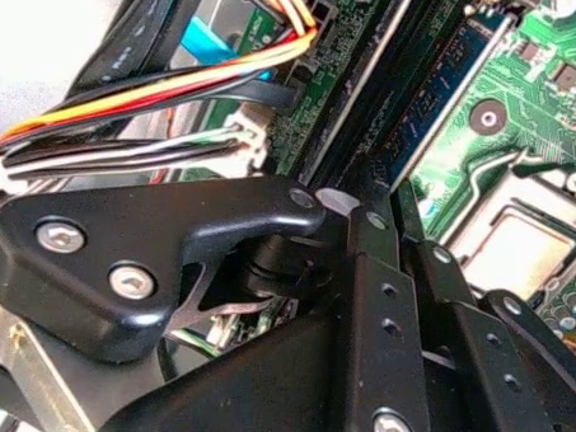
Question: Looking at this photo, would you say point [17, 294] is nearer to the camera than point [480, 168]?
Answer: yes

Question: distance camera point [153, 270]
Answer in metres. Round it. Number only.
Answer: 0.08

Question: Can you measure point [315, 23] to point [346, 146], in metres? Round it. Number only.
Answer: 0.04

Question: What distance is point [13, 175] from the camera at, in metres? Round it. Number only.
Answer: 0.12

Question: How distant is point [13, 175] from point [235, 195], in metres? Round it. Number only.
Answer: 0.05

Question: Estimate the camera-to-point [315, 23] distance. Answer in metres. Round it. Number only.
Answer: 0.13

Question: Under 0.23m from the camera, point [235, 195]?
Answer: yes

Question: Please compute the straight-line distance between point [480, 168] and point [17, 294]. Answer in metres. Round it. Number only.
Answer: 0.14

